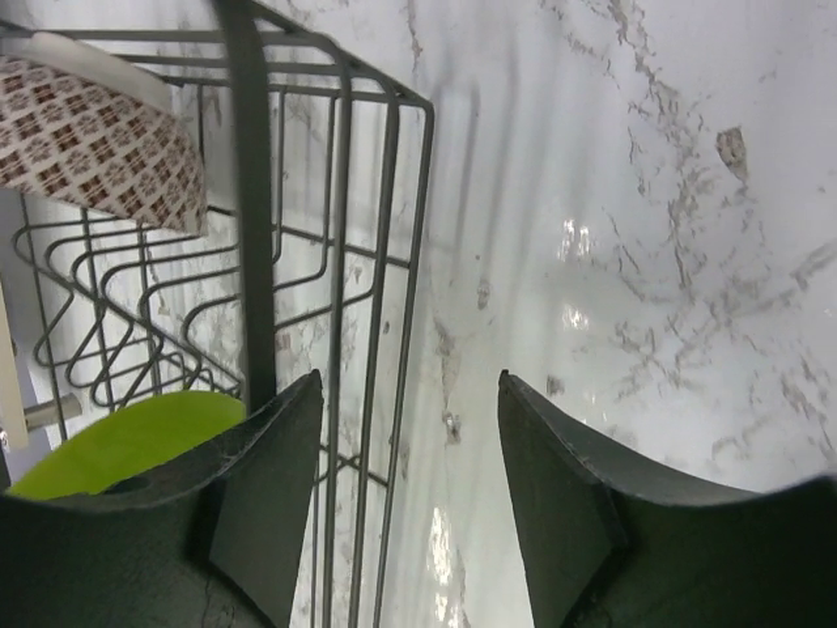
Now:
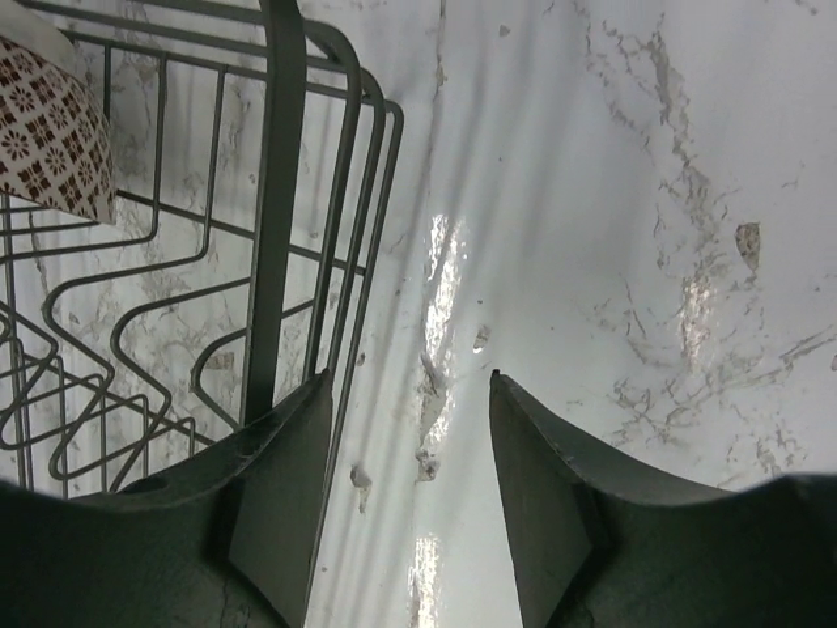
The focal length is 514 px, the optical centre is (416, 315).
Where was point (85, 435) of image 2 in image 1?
hidden
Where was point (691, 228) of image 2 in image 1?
[667, 146]
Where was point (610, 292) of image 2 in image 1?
[596, 229]
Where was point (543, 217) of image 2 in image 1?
[522, 163]
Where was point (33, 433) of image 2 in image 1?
hidden
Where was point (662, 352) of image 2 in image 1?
[659, 286]
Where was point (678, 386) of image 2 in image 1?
[681, 322]
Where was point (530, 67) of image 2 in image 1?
[490, 19]
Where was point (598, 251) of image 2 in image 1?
[578, 188]
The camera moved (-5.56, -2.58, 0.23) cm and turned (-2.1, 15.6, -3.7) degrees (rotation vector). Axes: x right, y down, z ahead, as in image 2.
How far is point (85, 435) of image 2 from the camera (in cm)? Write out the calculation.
Match in image 1: hidden, so can't triangulate
Depth by eye ≈ 32.2 cm
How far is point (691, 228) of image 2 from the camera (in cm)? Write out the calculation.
Match in image 1: (667, 146)
Lens distortion: small
Without the rotation = (667, 146) rotated by (2.1, -15.6, 3.7) degrees = (522, 152)
Shift in x = 522 − 691 = -169 px
Pixels from centre = 522 − 416 = 106 px
Depth = (focal length × move right − pixels from centre × move ahead) ÷ shift = (514 × (-5.56) − 106 × 0.23) ÷ (-169) = (-2857.84 − 24.38) ÷ (-169) = -2882.22 ÷ (-169) = 17.1 cm
